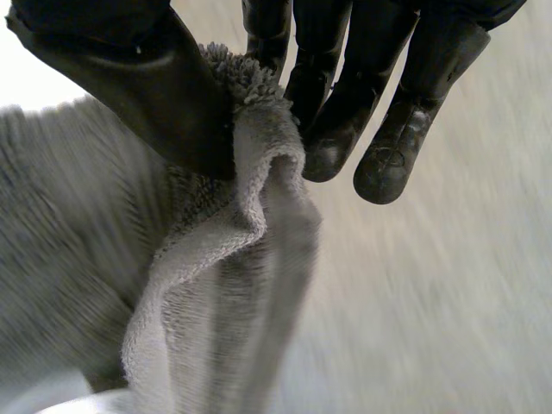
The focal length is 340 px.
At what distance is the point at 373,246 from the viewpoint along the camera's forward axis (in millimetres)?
605

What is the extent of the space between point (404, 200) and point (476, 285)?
0.20 metres

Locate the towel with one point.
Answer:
[216, 285]

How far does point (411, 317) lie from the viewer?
0.62 metres

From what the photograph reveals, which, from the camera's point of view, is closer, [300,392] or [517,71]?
[517,71]

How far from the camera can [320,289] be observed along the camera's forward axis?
2.103ft

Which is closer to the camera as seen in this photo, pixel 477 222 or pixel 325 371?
pixel 477 222

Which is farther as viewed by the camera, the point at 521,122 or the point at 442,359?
the point at 442,359

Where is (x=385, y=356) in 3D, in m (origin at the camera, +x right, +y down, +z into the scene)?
(0.214, 0.292, 0.645)

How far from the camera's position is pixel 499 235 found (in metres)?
0.56

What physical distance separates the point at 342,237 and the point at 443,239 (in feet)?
0.56

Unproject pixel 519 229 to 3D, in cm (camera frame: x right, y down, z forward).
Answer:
(40.5, 4.2, 55.3)

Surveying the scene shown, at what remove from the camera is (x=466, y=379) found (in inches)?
24.59

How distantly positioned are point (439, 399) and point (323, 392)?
0.22 m

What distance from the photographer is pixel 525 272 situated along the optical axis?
56.5 cm

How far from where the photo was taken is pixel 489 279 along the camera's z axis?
57.9 cm

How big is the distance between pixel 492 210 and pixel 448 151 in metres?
0.12

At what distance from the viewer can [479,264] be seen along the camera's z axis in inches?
22.71
